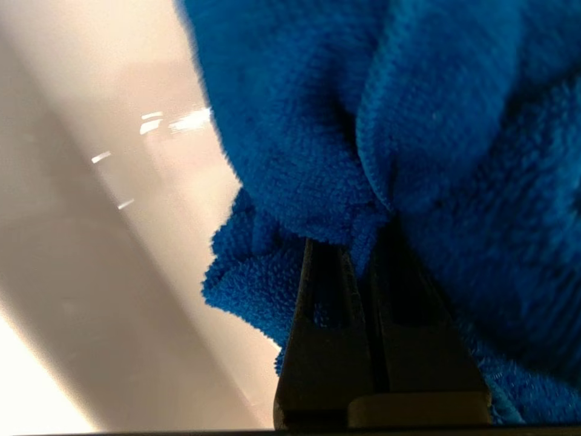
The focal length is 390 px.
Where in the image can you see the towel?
(479,151)

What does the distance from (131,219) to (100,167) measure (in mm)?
22

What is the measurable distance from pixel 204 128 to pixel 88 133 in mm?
42

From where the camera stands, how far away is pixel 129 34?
12.3 centimetres

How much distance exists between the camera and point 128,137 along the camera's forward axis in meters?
0.14

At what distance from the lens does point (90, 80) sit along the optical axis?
0.13m

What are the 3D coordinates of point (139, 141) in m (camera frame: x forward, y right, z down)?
(0.140, -0.052, -0.027)

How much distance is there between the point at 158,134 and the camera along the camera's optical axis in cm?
13.7

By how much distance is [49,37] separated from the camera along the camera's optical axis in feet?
0.42

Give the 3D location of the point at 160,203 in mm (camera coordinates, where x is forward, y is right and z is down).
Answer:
(151, -48, -5)

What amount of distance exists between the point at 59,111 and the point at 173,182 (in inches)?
1.77

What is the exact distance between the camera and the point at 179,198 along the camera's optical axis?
0.487 feet

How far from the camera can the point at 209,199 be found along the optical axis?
0.481 ft

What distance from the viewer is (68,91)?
0.14 m
